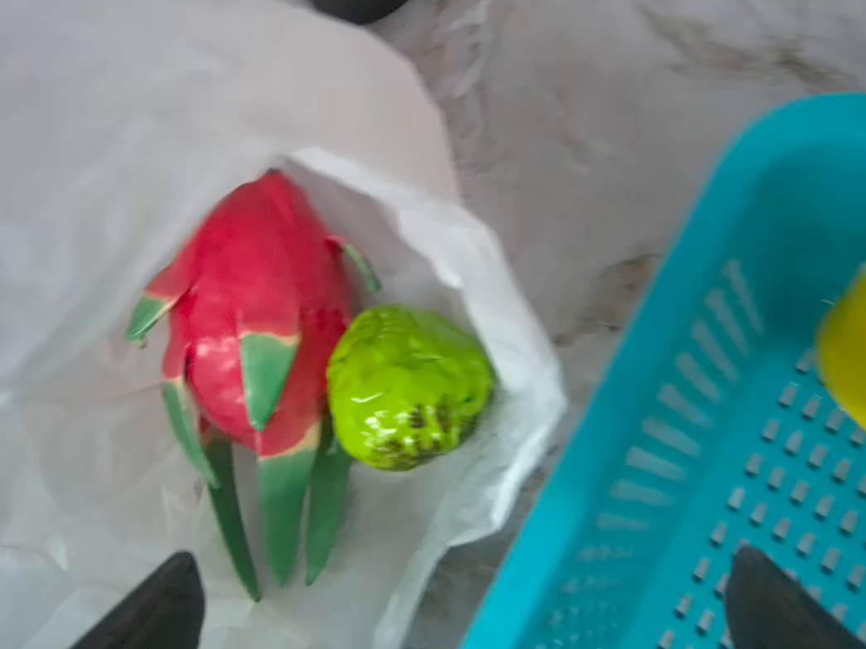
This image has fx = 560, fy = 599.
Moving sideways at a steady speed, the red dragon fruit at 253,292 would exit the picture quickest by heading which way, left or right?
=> left
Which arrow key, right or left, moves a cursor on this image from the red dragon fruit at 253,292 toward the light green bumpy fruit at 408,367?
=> right
